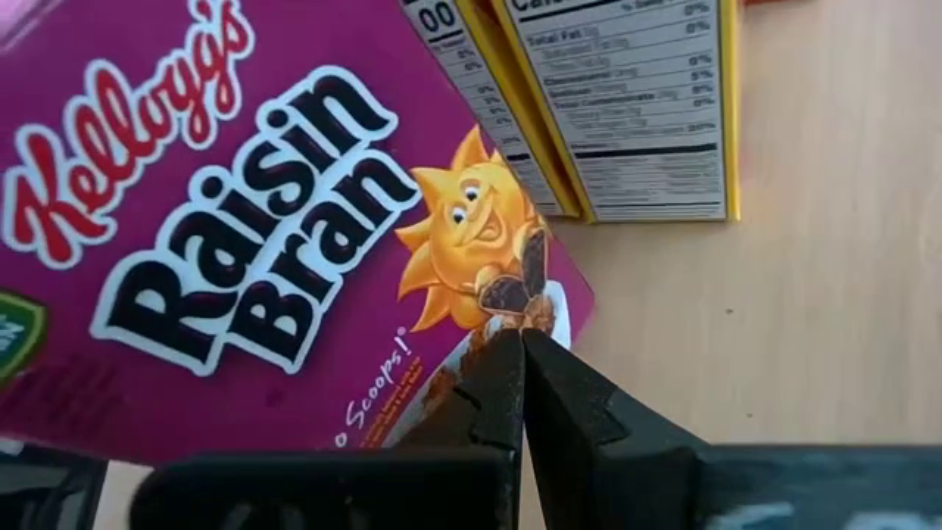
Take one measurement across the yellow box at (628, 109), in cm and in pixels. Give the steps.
True size ≈ 4.2 cm
Edge pixels: (539, 111), (736, 108)
Apparent size = √((736 - 539)² + (111 - 108)²) = 197 px
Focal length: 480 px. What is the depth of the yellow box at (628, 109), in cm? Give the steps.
Depth = focal length · true size / apparent size = 480 · 4.2 / 197 = 10.2 cm
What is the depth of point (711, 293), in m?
0.13
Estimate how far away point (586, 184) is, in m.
0.13
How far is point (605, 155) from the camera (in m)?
0.12
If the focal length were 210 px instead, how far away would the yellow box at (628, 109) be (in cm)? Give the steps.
Depth = focal length · true size / apparent size = 210 · 4.2 / 197 = 4.5 cm
